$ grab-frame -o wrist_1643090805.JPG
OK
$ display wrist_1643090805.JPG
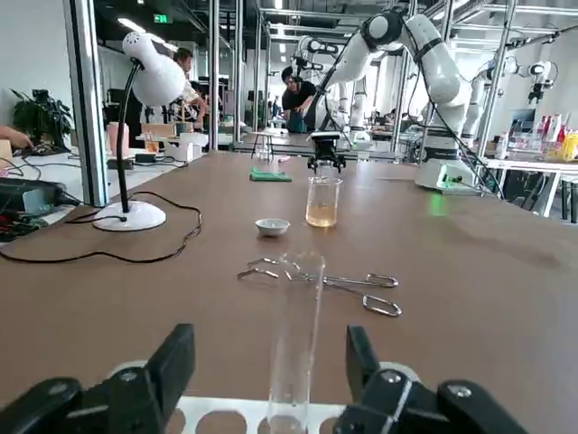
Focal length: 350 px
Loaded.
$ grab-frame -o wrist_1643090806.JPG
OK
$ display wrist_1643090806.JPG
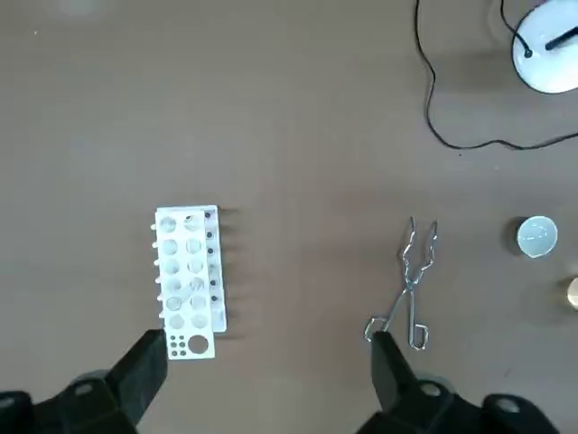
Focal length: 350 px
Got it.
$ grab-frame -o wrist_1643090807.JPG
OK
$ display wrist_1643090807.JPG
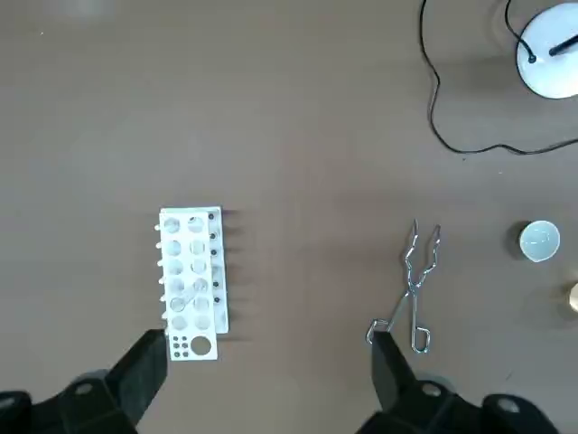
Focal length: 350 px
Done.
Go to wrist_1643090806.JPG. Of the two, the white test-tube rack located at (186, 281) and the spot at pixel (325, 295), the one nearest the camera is the white test-tube rack located at (186, 281).
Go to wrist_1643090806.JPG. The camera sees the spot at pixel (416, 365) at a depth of 62.2 centimetres.
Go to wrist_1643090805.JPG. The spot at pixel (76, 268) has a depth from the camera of 50.5 centimetres.
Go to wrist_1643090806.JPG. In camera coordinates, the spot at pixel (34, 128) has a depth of 57.3 centimetres.
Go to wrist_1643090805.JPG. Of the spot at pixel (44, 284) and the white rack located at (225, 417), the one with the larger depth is the spot at pixel (44, 284).
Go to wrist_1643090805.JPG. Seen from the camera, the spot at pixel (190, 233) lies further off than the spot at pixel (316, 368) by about 33.0 centimetres.
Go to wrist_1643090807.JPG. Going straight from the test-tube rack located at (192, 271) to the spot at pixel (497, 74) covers 56.8 centimetres.
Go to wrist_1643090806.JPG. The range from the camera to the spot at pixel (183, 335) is 51.5 centimetres.
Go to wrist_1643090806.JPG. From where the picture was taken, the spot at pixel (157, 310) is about 61.2 centimetres away.
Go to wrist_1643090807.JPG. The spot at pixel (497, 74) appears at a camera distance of 55.8 centimetres.
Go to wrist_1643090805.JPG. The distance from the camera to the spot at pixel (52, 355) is 33.1 centimetres.
